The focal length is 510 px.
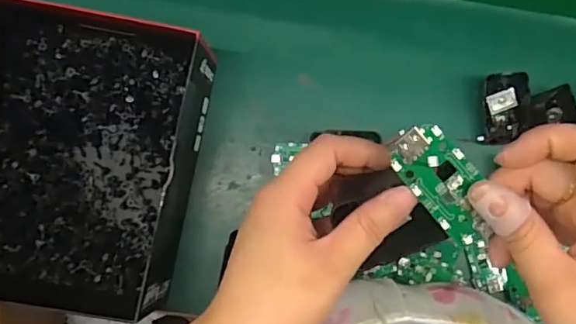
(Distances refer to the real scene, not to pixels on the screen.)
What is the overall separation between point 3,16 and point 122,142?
0.151 metres

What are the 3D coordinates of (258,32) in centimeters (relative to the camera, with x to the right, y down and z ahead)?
(-2.8, -13.2, 52.0)

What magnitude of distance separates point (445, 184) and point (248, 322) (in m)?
0.110

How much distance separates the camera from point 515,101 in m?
0.480

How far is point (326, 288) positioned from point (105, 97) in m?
0.353

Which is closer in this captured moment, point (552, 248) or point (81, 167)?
point (552, 248)

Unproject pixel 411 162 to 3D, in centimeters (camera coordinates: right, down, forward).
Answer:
(5.9, 0.0, 23.9)

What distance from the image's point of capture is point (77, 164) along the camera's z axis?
513 millimetres

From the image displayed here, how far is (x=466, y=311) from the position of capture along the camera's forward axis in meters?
0.329

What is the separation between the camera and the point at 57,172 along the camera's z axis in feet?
1.676

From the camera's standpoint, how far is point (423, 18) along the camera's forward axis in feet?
1.628

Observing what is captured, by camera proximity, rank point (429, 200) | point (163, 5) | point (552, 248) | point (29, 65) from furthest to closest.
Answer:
point (163, 5)
point (29, 65)
point (429, 200)
point (552, 248)

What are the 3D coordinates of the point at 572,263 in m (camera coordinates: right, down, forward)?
(0.120, 0.043, 0.206)

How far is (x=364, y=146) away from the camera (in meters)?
0.256

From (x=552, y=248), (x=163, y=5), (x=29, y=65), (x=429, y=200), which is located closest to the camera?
(x=552, y=248)

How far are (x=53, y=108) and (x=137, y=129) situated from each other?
0.252 feet

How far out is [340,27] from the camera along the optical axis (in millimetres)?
513

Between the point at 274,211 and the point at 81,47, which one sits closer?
the point at 274,211

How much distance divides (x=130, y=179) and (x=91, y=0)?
0.200 m

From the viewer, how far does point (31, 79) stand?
49.9 cm

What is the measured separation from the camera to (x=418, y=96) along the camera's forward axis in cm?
51.4

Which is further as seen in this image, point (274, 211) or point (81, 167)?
point (81, 167)

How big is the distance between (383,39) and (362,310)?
0.287 m
